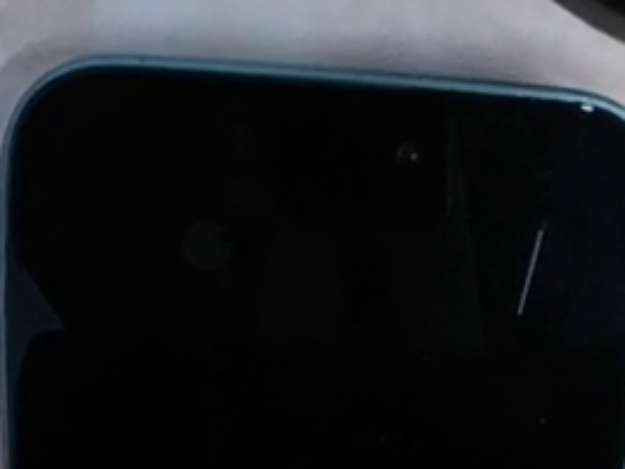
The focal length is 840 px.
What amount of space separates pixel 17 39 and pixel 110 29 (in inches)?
0.45

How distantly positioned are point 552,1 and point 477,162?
0.86 inches

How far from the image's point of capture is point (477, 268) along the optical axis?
8.6cm

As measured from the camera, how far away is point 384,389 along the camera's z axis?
0.293 ft

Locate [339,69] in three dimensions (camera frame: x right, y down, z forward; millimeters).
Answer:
(3, -17, 83)

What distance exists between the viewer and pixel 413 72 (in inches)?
3.57

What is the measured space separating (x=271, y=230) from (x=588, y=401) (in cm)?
4.0

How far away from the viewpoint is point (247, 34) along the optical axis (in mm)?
91

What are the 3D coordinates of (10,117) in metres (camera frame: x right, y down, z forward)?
(-0.033, -0.012, 0.086)

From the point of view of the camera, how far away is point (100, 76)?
0.084 meters

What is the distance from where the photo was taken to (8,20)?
0.299ft

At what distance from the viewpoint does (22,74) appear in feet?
0.303

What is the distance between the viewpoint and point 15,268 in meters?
0.089

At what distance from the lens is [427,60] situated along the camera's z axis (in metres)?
0.090

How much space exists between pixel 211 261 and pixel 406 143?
2.4cm

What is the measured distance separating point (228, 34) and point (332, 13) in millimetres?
12

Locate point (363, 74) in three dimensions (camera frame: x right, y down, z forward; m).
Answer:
(0.005, -0.016, 0.083)
